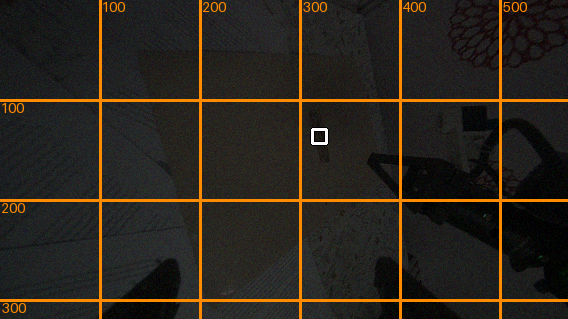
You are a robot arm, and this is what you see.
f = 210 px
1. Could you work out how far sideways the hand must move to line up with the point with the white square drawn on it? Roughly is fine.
Right by 0.08 m.
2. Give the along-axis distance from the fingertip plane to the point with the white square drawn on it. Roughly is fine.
0.32 m.
